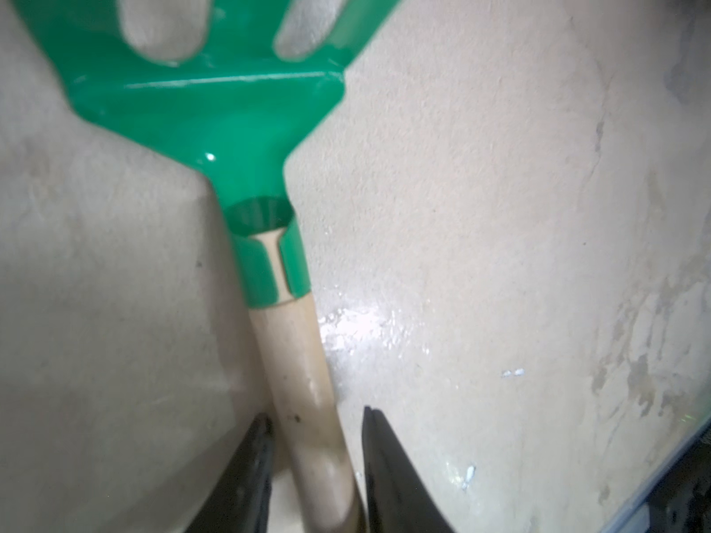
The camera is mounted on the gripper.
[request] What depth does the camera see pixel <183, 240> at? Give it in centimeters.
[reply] about 7.4 cm
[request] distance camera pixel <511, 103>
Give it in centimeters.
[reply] about 12.6 cm
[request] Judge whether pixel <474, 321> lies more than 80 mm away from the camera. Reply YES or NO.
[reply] YES
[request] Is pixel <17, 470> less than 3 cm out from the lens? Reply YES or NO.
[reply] NO
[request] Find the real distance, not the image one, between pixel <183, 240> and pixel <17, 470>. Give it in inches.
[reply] about 2.5 in
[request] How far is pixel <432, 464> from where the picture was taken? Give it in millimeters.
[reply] about 133 mm
